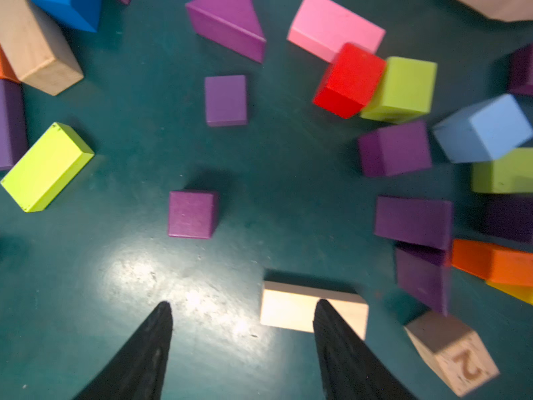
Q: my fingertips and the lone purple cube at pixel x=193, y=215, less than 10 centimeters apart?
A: yes
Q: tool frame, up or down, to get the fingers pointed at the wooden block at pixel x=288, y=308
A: down
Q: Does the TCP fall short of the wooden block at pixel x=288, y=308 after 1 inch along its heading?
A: yes
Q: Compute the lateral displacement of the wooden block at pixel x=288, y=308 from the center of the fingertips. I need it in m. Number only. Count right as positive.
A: 0.04
